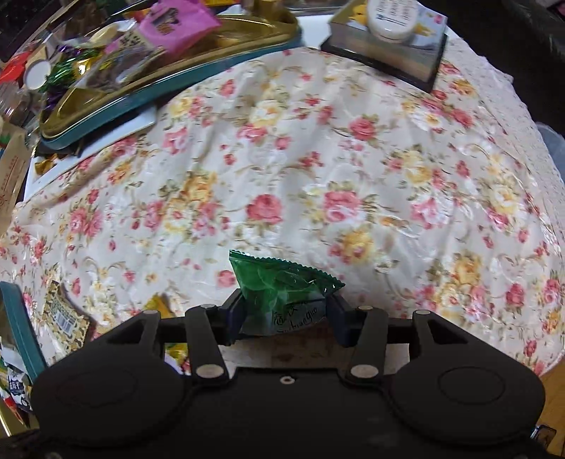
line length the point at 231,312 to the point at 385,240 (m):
0.119
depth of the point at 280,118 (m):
0.203
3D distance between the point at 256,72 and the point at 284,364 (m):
0.236
